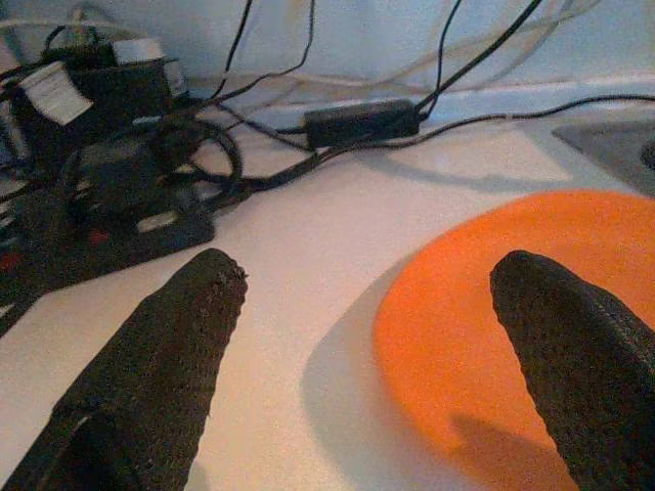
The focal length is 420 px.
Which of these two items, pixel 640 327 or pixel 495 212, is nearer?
pixel 640 327

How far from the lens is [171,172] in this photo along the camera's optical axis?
1.333 feet

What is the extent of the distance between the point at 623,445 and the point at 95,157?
0.981ft

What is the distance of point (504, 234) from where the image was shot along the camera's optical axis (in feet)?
0.85

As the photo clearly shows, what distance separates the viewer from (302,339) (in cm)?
21.6

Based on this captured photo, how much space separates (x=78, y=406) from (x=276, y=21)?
1.663 feet

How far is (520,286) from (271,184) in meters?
0.32

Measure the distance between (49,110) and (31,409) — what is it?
0.30m

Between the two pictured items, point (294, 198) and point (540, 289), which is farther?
point (294, 198)

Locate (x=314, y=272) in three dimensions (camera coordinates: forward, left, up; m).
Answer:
(0.267, 0.009, -0.015)

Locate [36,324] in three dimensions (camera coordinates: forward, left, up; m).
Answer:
(0.247, 0.175, -0.045)

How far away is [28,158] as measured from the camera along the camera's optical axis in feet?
1.50

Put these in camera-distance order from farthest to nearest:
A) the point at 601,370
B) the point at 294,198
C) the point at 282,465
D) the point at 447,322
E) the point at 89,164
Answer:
the point at 294,198
the point at 89,164
the point at 447,322
the point at 282,465
the point at 601,370

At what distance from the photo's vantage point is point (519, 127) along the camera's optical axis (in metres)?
0.48

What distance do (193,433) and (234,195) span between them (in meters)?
0.30

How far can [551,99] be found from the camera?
0.50m

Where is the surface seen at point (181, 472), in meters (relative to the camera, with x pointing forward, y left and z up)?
(0.071, 0.025, -0.038)

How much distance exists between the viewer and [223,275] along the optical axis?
92mm

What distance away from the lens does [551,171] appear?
0.38 meters

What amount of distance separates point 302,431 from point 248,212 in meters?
0.22

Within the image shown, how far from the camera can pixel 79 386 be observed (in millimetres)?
60

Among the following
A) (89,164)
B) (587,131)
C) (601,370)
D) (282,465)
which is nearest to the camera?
(601,370)

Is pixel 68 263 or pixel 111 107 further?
pixel 111 107
